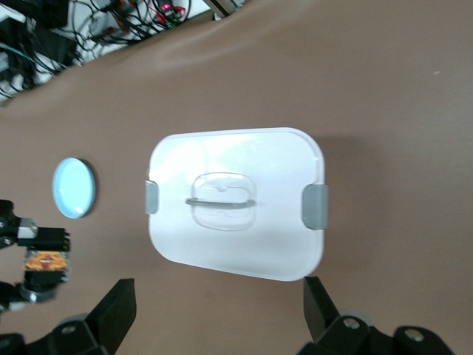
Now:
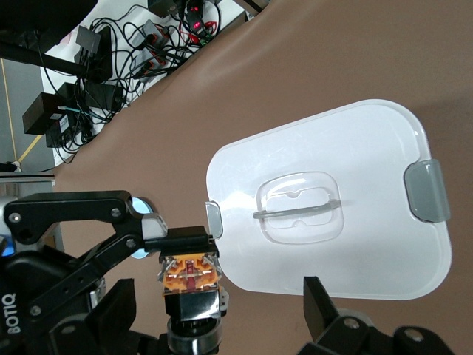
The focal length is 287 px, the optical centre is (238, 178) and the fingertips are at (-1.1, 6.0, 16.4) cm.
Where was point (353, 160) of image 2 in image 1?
[270, 172]
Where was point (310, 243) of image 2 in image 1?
[227, 230]
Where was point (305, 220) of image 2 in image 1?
[227, 212]
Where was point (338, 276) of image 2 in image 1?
[243, 258]
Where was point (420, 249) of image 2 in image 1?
[301, 247]
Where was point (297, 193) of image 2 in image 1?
[225, 189]
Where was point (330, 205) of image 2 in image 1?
[246, 204]
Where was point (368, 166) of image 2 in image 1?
[279, 179]
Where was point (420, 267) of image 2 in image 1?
[298, 259]
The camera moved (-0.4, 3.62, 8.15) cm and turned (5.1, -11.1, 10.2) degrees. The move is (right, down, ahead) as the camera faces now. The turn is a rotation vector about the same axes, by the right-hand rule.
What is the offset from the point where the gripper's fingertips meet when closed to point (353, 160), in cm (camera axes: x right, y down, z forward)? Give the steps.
Match in image 1: (270, 172)
Lens distortion: small
Without the rotation = (270, 172) rotated by (-5.1, 11.1, -10.2) degrees = (329, 187)
Shift in y = 187 - 160 = 27 px
Pixels from centre = 187 - 178 = 9 px
Depth = (focal length × move down - pixels from centre × move ahead) / shift = (287 × 3.62 - 9 × 8.15) / 27 = (1038.94 - 73.35) / 27 = 965.59 / 27 = 35.8 cm
Right of the camera ≈ 14.5 cm
Down from the camera ≈ -2.3 cm
Offset = (right, down, depth) - fingertips = (14.5, -2.3, 35.8) - (-1.1, 6.0, 16.4) = (15.6, -8.3, 19.4) cm
If I closed now, would that point be between the fingertips? no
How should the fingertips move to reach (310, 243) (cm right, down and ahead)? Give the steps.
Match in image 1: (227, 230)
Lens distortion: small
Without the rotation = (227, 230) rotated by (-5.1, 11.1, -10.2) degrees = (295, 254)
Shift in x = 295 - 310 = -15 px
Pixels from centre = 295 - 238 = 57 px
Depth = (focal length × move right - pixels from centre × move ahead) / shift = (287 × (-0.4) - 57 × 8.15) / (-15) = (-114.8 - 464.55) / (-15) = -579.35 / (-15) = 38.6 cm
Right of the camera = (x - centre x) × depth / focal length = (310 - 238) × 38.6 / 287 = 9.7 cm
Down from the camera = (y - centre y) × depth / focal length = (243 - 178) × 38.6 / 287 = 8.7 cm
Offset = (right, down, depth) - fingertips = (9.7, 8.7, 38.6) - (-1.1, 6.0, 16.4) = (10.8, 2.7, 22.2) cm
If I closed now, would that point be between the fingertips? no
